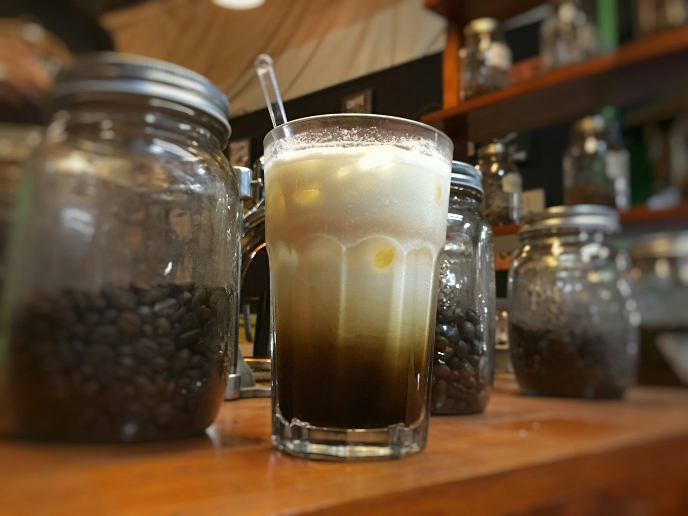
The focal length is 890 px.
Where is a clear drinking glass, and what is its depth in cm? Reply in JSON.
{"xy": [353, 280], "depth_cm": 39.7}
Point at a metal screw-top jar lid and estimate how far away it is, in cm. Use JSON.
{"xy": [138, 82], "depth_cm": 37.3}
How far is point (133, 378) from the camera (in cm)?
36.4
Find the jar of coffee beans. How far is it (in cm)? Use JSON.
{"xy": [464, 303], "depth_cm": 52.3}
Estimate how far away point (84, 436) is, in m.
0.358
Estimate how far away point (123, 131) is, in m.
0.375
